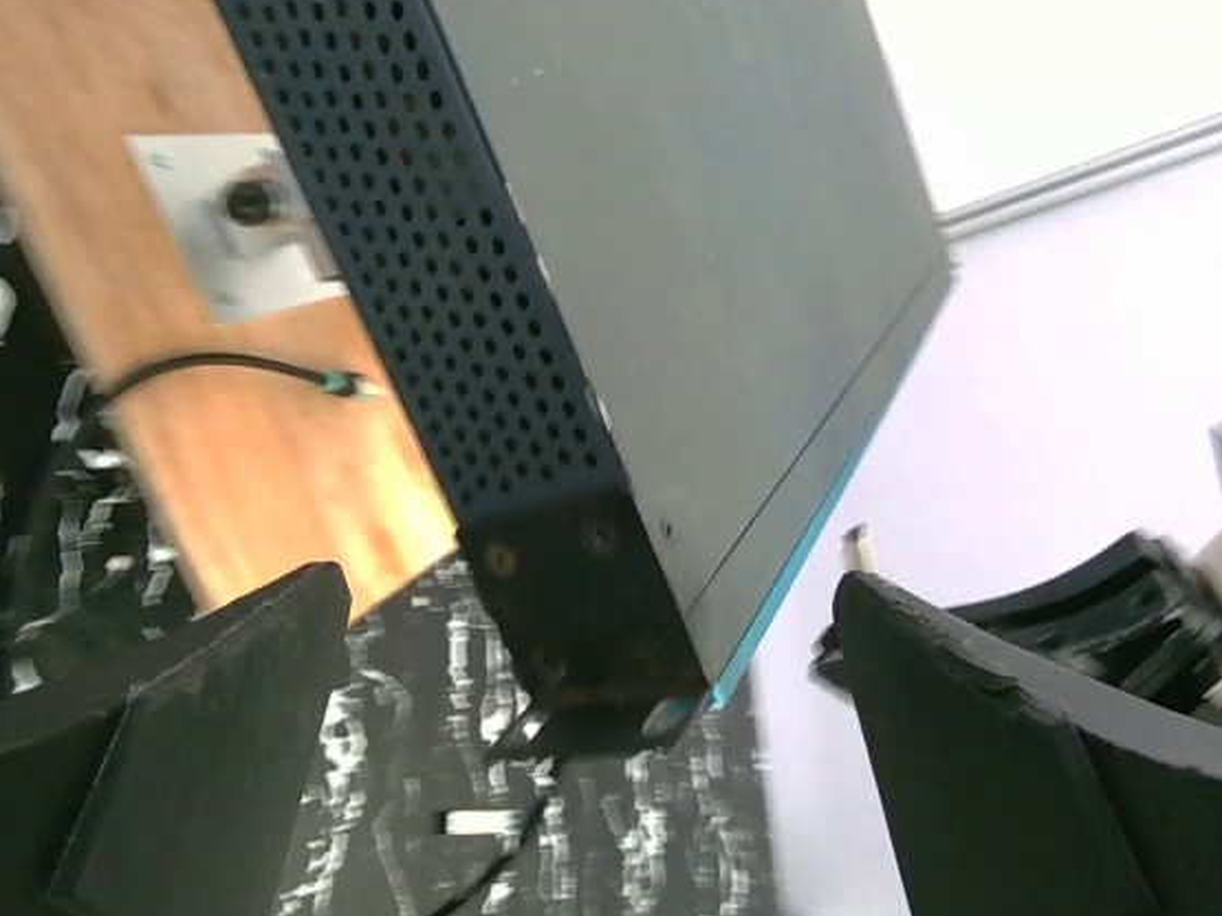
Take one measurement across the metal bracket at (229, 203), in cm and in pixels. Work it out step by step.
Physical size ≈ 10.0 cm
Opposite edges: (197, 134), (279, 309)
Size in the image = √((279 - 197)² + (309 - 134)²) = 193 px
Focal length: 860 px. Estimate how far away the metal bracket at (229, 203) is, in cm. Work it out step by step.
Distance from the camera = focal length · physical size / size in the image = 860 · 10.0 / 193 = 44.6 cm
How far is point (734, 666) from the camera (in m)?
0.166
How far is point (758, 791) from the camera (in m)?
0.884
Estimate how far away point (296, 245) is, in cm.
49.3
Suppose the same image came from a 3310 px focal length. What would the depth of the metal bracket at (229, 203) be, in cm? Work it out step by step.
Distance from the camera = focal length · physical size / size in the image = 3310 · 10.0 / 193 = 171.5 cm
